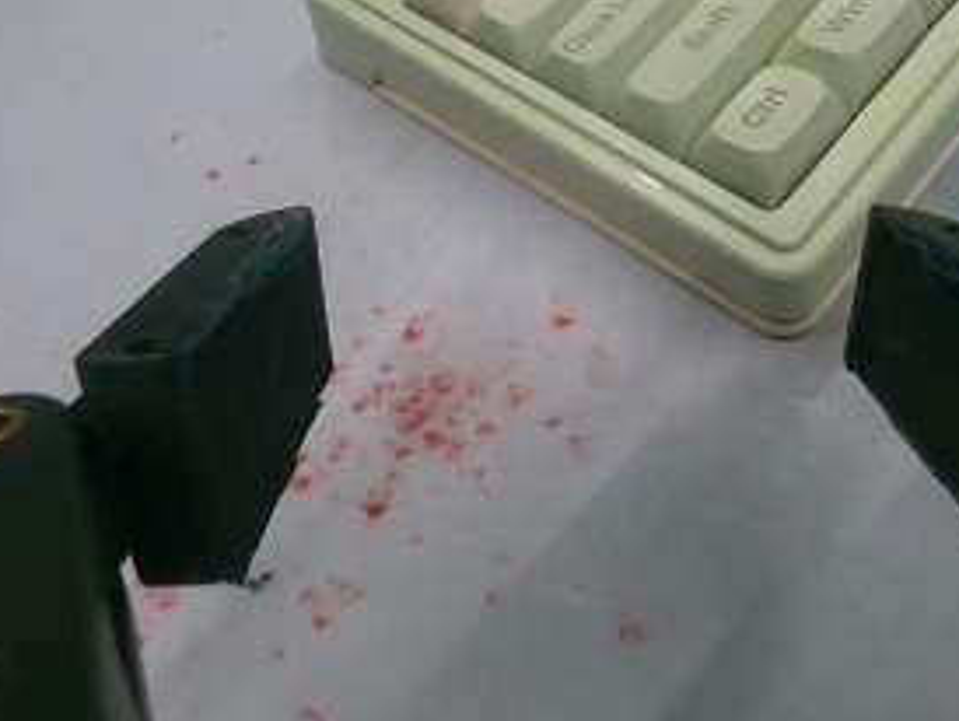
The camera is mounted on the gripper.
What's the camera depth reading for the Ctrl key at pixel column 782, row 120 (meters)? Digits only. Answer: 0.122
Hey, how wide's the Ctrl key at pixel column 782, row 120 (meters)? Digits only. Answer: 0.022
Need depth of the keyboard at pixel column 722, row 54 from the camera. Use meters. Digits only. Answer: 0.131
